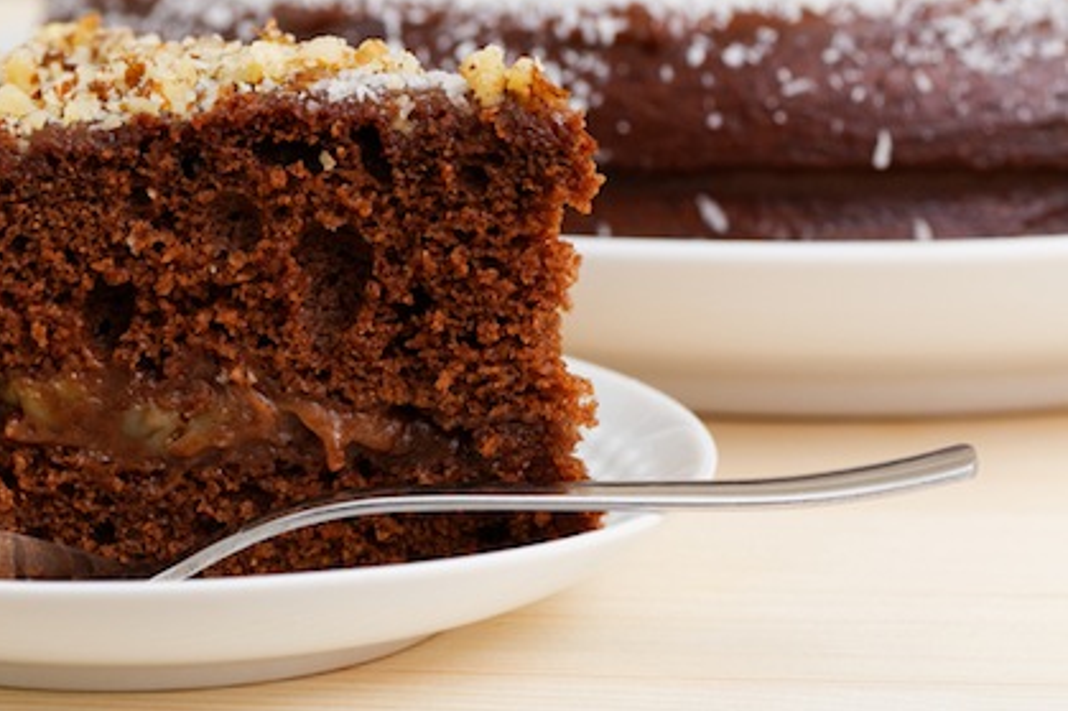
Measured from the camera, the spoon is sixteen inches away.
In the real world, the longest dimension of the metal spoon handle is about four inches.
